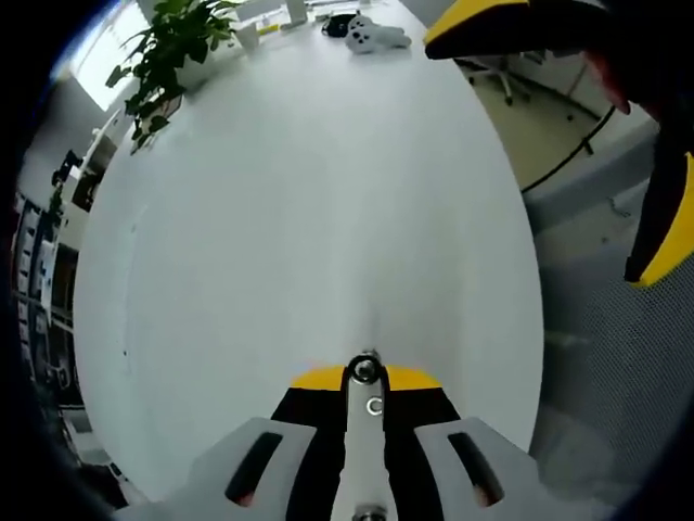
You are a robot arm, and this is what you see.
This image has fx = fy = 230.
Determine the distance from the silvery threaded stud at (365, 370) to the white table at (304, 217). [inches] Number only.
6.3
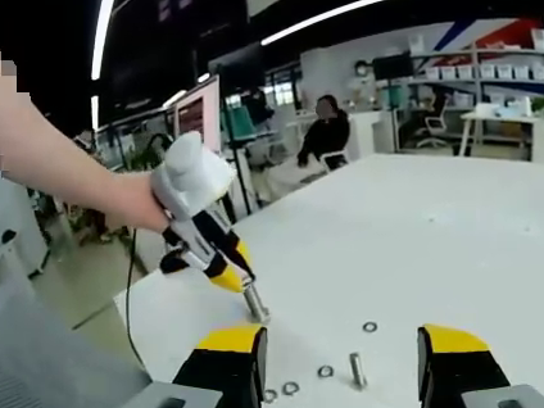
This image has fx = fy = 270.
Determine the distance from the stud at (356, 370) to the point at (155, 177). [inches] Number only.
11.3
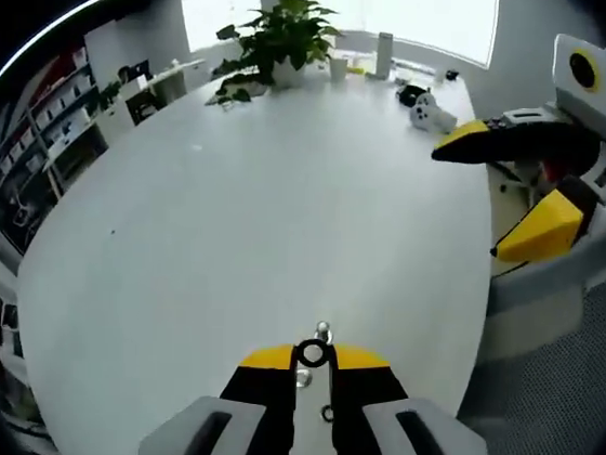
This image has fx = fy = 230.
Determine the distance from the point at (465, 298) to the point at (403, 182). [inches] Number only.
8.2
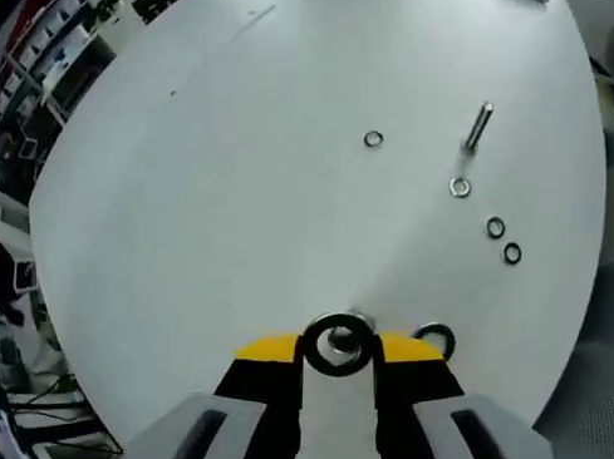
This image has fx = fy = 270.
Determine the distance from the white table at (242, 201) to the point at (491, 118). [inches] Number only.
10.4
